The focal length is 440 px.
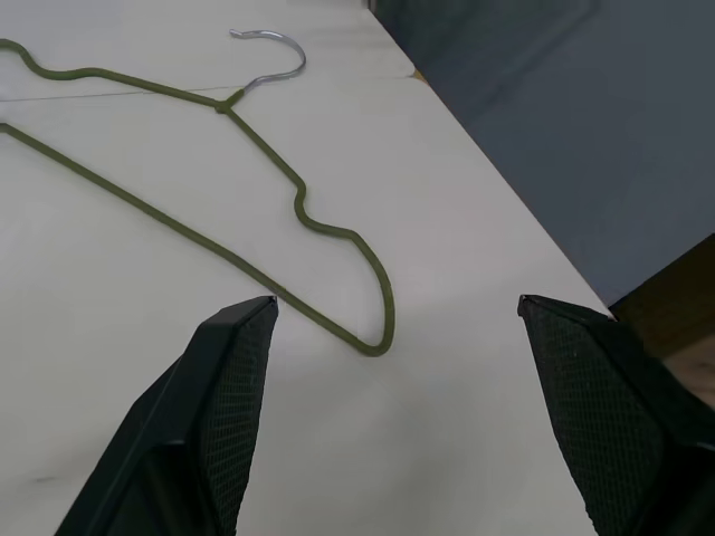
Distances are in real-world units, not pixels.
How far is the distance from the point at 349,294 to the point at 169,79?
0.560 feet

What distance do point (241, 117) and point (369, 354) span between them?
0.15 m

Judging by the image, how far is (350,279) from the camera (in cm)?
19.5

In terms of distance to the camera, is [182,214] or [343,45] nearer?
[182,214]

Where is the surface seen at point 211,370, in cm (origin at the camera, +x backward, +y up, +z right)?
(-6.7, -1.6, -2.2)

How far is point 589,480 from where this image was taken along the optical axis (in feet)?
0.24

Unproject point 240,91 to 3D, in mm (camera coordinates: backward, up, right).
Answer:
(-261, 106, -68)

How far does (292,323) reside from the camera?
175 millimetres

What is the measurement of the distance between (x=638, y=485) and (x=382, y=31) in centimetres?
37.8

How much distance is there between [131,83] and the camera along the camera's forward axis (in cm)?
24.1

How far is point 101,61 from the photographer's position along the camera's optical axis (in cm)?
24.6

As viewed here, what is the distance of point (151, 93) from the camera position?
240mm

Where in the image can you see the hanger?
(303, 213)

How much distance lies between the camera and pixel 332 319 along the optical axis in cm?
18.0

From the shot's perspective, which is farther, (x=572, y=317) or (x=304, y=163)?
(x=304, y=163)

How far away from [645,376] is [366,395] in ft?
0.35

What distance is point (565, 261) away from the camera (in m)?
0.24

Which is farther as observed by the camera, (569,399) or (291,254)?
(291,254)
